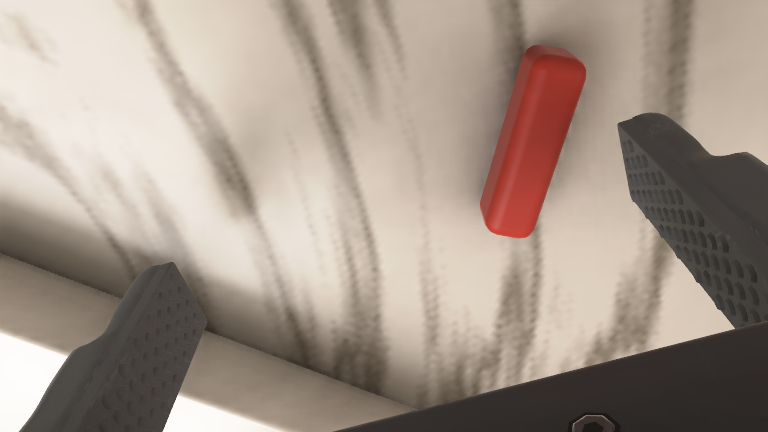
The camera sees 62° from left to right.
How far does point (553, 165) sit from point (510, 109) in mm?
18

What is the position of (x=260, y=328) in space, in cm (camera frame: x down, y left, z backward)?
(3.7, 4.0, -20.7)

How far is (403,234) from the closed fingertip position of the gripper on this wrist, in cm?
3.6

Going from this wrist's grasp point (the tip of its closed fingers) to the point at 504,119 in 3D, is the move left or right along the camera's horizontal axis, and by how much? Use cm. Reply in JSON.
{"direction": "right", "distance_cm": 2.9}

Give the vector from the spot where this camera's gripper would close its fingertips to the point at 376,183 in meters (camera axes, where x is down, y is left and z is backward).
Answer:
(-0.013, 0.005, -0.028)

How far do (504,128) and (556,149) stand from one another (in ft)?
0.052

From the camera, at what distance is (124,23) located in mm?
164

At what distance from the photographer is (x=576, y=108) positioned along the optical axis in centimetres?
17.4

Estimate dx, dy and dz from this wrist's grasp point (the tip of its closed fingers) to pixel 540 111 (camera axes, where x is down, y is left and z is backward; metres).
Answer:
(-0.029, -0.035, 0.000)

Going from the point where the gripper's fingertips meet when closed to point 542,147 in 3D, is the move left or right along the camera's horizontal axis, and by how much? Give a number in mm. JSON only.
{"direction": "right", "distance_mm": 37}

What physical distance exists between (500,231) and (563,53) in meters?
0.048

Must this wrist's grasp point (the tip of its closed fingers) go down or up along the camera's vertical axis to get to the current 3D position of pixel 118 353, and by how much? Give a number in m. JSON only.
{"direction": "down", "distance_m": 0.024}

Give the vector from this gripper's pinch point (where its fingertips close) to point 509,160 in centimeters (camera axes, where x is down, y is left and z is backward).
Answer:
(-1.7, -2.9, -0.7)

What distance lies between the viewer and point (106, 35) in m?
0.166

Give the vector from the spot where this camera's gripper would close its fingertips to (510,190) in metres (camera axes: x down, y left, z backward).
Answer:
(-0.010, -0.030, -0.010)

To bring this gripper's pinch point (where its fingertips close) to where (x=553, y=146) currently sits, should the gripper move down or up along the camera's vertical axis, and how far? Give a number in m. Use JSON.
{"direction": "up", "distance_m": 0.021}

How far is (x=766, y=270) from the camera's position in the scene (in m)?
0.087

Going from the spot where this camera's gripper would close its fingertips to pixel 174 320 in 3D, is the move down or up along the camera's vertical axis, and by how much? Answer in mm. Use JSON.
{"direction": "down", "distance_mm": 22}

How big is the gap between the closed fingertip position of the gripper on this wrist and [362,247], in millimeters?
40

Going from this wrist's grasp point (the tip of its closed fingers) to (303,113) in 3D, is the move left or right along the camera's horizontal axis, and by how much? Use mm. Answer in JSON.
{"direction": "left", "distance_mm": 25}
